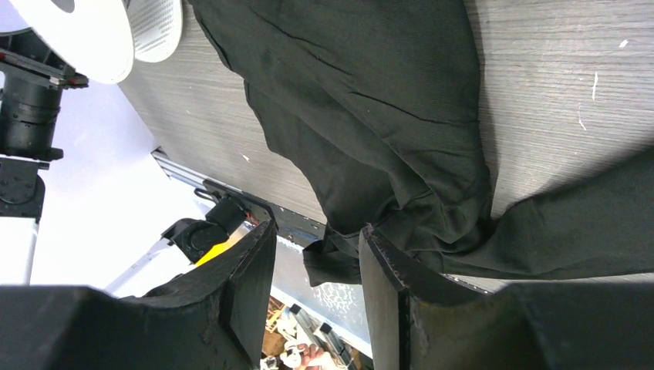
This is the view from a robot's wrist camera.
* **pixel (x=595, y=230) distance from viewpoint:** 8.7in
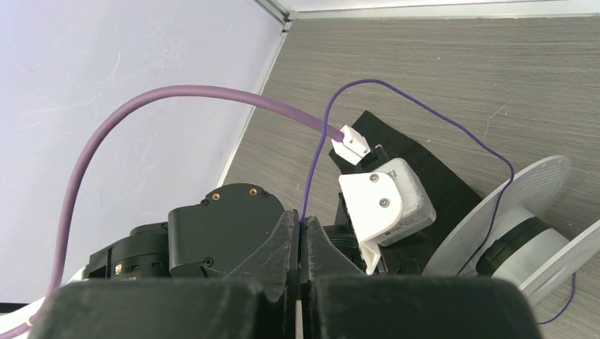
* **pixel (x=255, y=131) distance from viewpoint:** 32.9in
